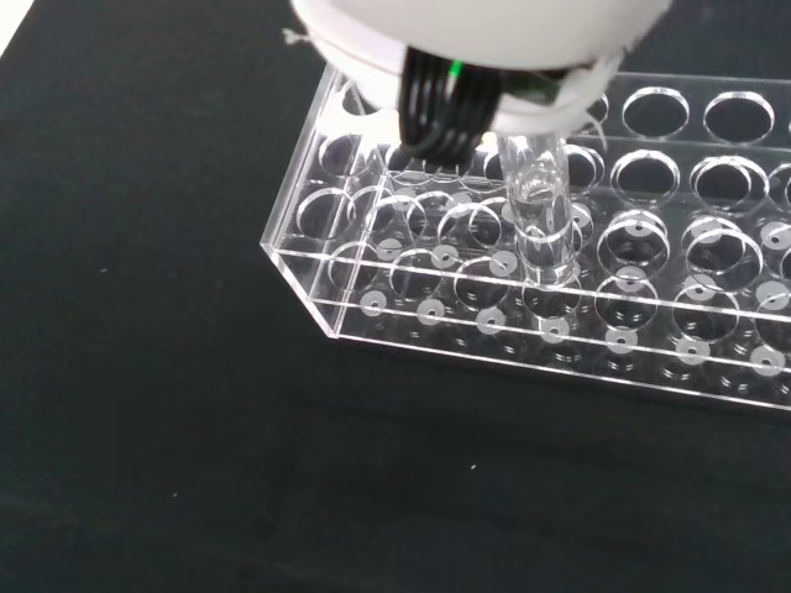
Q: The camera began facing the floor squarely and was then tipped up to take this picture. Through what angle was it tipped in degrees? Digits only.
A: 29
